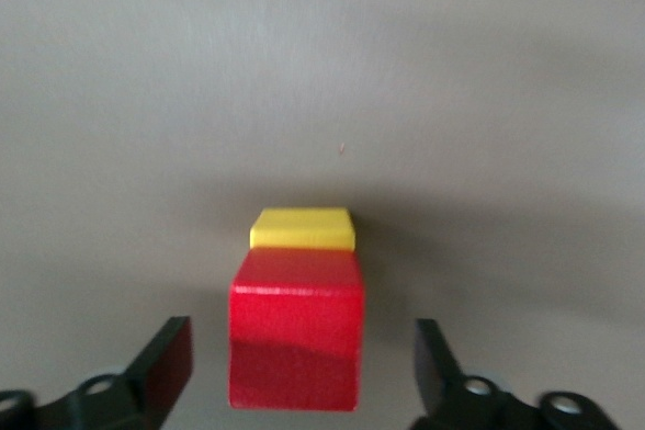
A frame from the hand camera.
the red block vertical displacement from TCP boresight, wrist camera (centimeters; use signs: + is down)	-1.8
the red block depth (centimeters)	15.1
